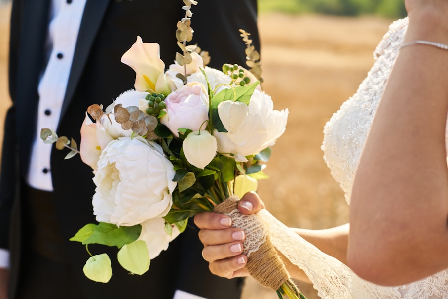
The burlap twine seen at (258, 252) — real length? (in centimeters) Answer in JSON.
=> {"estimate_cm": 13.5}
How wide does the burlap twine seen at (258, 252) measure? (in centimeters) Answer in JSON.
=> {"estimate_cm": 3.9}
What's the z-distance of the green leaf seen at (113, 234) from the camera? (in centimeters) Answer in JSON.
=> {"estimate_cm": 92.8}
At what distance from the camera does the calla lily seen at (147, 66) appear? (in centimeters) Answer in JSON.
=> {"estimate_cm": 94.1}
